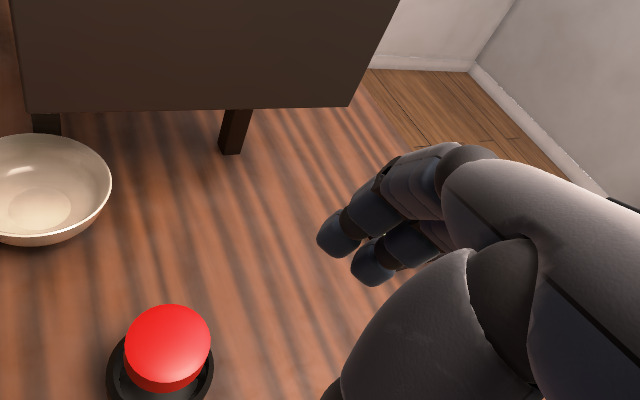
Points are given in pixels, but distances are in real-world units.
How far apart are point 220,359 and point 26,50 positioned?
13.38 inches

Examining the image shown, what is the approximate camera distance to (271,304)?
0.545m

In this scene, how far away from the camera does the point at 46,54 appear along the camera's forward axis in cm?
33.2

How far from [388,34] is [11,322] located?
2.443 m

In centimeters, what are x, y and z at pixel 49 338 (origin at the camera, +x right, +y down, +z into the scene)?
(-26.6, 13.6, 43.6)

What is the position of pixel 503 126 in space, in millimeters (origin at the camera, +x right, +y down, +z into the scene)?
(1150, -460, 2772)

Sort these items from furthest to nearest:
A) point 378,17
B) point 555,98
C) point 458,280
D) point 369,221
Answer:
point 555,98 → point 378,17 → point 369,221 → point 458,280

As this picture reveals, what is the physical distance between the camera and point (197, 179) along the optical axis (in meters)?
0.634

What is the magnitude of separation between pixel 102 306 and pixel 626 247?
20.02 inches

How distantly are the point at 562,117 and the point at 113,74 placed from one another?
2.795 m

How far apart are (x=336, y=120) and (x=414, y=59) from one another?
6.994 feet

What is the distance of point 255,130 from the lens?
74.8cm

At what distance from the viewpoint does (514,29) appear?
9.190 feet

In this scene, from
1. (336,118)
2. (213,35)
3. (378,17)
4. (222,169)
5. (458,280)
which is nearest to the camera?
(458,280)

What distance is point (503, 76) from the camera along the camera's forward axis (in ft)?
9.537

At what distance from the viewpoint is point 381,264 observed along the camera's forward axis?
175 mm

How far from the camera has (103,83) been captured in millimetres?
371

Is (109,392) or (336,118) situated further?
(336,118)

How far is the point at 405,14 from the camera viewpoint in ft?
8.066

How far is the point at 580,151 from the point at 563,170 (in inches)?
5.69

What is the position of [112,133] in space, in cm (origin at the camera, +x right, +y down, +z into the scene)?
(-29.7, -9.5, 63.4)

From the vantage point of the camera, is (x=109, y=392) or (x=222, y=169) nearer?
(x=109, y=392)

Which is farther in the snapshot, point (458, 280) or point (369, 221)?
point (369, 221)
